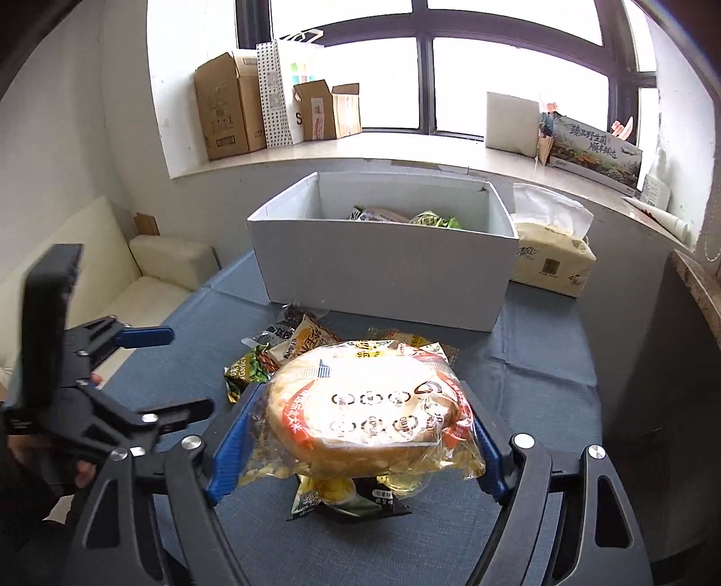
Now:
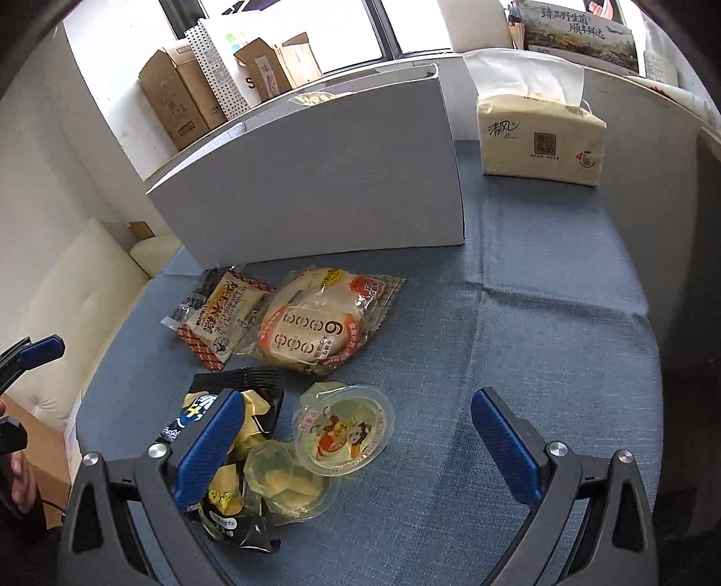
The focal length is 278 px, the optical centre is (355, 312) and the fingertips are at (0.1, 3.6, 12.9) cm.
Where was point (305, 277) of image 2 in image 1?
[394, 339]
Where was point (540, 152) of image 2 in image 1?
[546, 271]
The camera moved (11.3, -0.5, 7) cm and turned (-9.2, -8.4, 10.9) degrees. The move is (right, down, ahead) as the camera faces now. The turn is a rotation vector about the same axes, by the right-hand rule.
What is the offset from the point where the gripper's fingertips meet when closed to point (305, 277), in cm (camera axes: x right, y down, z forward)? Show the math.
Match in image 1: (394, 339)
Lens distortion: small
Corrected for the turn = (394, 339) rotated by (9.2, 8.4, -10.9) degrees = (437, 282)
Parallax in x = 437 − 305 = 132 px
Pixels from centre = 437 − 355 = 82 px
Depth = (focal length × move right − pixels from centre × move ahead) ÷ parallax = (278 × 11.3 − 82 × 7) ÷ 132 = (3141.4 − 574) ÷ 132 = 2567.4 ÷ 132 = 19.4 cm
Right of the camera = (x − centre x) × depth ÷ focal length = (305 − 355) × 19.4 ÷ 278 = -3.5 cm
Down from the camera = (y − centre y) × depth ÷ focal length = (277 − 312) × 19.4 ÷ 278 = -2.4 cm
Offset = (right, down, depth) − fingertips = (-3.5, -2.4, 19.4) − (0.1, 3.6, 12.9) = (-3.6, -6.0, 6.5) cm
Between the fingers? no
